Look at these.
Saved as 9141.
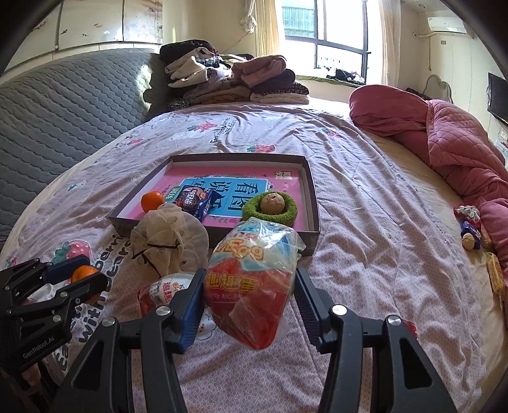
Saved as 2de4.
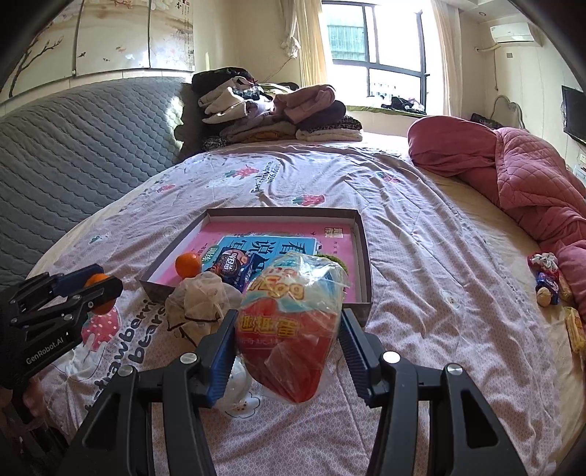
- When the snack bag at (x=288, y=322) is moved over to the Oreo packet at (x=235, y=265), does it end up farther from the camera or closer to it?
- farther
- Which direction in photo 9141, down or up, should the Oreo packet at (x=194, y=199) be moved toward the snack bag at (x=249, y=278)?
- down
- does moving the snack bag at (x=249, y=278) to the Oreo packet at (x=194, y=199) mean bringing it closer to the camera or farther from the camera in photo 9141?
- farther
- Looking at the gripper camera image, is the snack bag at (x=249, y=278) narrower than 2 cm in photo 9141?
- nope
